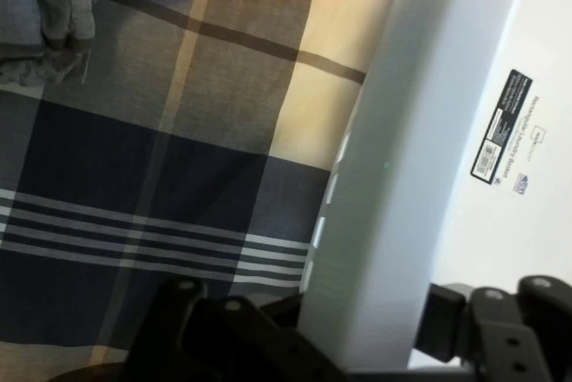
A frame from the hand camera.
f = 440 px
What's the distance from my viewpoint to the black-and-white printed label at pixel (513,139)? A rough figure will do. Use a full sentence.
From the lens, the black-and-white printed label at pixel (513,139) is about 37 centimeters away.
